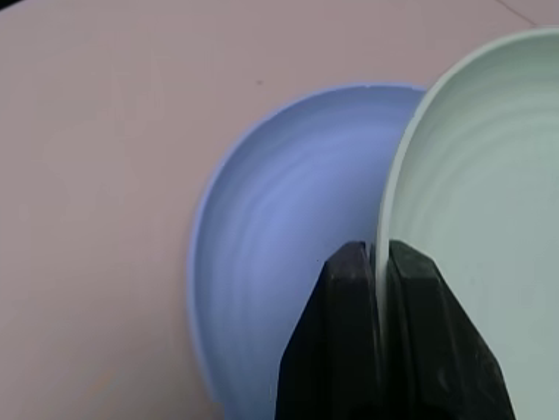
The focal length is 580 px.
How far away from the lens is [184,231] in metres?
0.21

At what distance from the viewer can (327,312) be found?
9.2 cm

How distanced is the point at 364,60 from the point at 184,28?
0.09 meters

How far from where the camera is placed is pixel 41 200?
8.12 inches

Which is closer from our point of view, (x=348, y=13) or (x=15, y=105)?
(x=15, y=105)

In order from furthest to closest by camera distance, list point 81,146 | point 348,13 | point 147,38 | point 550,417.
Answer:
point 348,13 > point 147,38 > point 81,146 > point 550,417

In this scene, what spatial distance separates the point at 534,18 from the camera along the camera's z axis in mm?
360

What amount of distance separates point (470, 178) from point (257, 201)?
82mm

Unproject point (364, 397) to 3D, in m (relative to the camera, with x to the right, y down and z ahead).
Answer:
(0.011, 0.025, 0.076)

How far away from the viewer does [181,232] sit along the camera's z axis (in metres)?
0.21

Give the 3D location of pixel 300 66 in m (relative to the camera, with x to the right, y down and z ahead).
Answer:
(0.010, -0.069, 0.278)

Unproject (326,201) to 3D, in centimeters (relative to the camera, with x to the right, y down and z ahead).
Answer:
(1.9, -0.3, 22.6)

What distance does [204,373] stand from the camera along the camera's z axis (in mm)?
184

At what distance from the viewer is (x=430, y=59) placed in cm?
30.7

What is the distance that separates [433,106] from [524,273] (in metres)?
0.05

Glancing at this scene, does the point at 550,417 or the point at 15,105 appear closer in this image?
the point at 550,417

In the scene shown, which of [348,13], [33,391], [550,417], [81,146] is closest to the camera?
[550,417]

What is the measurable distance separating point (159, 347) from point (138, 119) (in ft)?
0.32

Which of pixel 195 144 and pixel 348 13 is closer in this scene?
pixel 195 144

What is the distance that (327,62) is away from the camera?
28.4 centimetres

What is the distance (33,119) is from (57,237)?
54mm

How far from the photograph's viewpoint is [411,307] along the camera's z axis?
9.1cm

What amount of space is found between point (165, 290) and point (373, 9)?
20.9cm
